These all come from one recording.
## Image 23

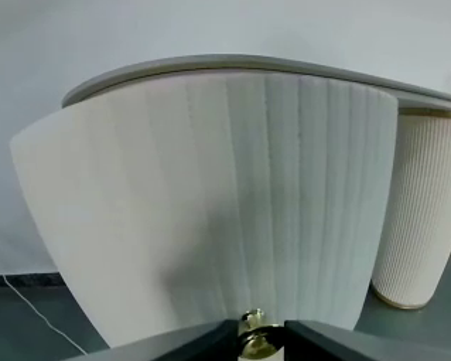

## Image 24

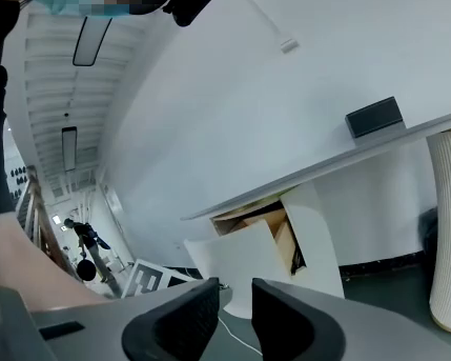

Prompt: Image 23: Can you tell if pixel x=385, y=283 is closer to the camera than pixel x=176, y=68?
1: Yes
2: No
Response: 2

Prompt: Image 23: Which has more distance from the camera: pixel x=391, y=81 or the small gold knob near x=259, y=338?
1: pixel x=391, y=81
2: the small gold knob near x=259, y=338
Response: 1

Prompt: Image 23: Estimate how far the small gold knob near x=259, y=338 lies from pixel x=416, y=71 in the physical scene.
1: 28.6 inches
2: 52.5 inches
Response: 2

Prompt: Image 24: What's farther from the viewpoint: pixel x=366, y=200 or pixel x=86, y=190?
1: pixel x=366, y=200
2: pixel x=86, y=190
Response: 2

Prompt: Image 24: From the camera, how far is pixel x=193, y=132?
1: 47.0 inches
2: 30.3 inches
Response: 1

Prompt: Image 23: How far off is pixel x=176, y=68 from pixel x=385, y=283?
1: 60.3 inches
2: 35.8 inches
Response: 2

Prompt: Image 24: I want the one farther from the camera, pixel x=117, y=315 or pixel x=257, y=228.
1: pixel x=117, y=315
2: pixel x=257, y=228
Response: 2

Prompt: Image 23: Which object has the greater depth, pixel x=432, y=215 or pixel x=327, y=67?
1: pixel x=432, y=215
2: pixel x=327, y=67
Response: 1

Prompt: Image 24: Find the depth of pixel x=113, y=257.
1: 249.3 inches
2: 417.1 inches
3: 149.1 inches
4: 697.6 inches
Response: 3

